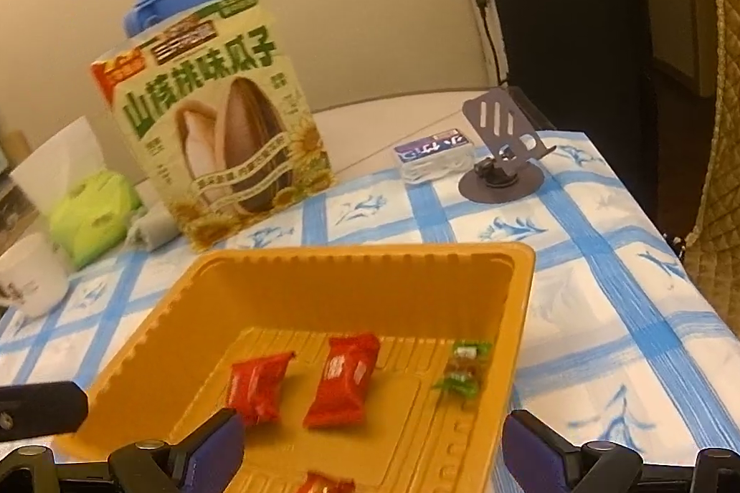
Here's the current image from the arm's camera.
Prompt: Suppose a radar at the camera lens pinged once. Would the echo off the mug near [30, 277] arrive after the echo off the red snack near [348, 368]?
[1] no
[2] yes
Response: [2]

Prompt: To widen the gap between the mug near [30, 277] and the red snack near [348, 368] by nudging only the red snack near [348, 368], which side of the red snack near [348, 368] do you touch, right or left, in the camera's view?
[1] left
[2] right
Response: [1]

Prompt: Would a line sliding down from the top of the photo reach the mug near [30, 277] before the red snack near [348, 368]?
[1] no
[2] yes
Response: [2]

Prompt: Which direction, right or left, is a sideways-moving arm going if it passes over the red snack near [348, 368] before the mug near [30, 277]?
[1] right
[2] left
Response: [2]

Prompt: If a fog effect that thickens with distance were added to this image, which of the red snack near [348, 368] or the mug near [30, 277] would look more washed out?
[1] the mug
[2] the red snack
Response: [1]

